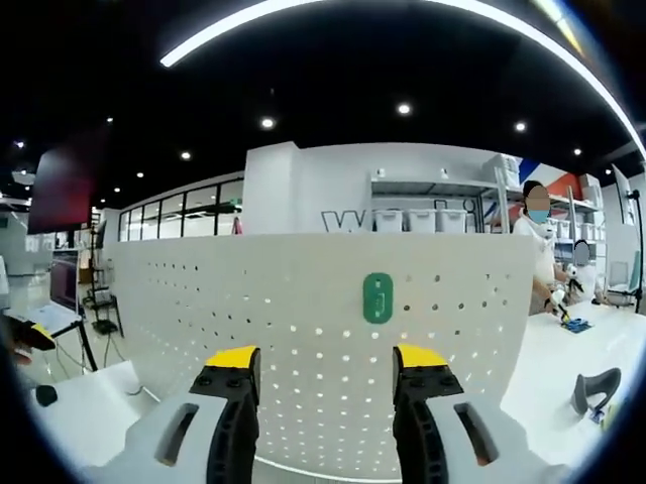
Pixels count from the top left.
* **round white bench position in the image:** No round white bench in this image.
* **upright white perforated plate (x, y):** <302, 333>
